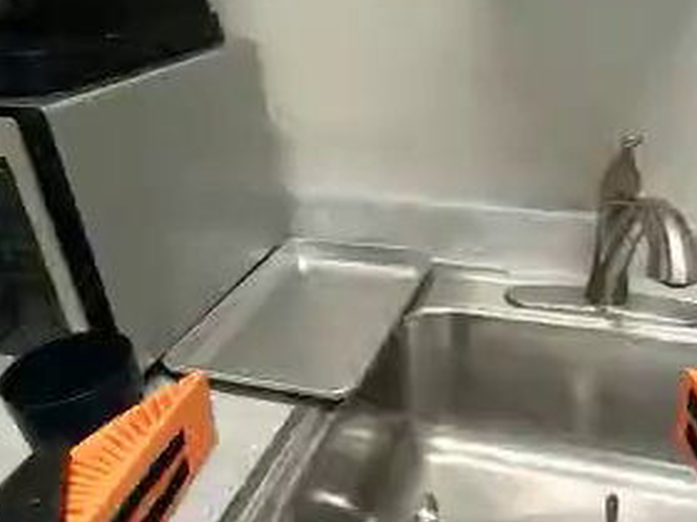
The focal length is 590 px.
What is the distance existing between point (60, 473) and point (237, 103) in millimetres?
690

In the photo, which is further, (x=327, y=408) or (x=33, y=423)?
(x=327, y=408)

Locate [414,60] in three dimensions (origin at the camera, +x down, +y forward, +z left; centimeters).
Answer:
(-27.1, 79.5, -9.1)

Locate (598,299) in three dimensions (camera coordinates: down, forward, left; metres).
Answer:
(0.051, 0.721, -0.320)

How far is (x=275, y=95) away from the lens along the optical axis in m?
0.899

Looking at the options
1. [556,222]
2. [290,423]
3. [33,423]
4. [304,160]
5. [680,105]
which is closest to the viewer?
[33,423]

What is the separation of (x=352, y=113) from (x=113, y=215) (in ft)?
1.268

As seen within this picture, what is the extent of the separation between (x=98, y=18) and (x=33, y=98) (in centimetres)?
11.9

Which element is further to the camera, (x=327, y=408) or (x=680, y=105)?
(x=680, y=105)

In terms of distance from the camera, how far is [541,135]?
0.778 m

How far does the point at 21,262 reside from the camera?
587mm

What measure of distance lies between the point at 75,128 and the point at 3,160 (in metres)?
0.061

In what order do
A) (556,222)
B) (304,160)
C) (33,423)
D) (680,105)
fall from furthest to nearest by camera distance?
(304,160) → (556,222) → (680,105) → (33,423)

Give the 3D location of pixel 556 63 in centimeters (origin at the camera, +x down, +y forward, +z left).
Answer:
(-25.4, 72.7, -26.7)

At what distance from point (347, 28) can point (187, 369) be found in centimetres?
48.4

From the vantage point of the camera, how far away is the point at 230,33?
877mm

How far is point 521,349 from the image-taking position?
754 mm

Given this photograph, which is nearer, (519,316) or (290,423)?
(290,423)

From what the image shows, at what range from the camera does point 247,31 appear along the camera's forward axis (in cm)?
86.5

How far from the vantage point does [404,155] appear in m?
0.867

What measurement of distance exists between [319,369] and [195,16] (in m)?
0.442

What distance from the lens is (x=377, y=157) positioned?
2.907ft

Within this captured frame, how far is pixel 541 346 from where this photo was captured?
74.3cm
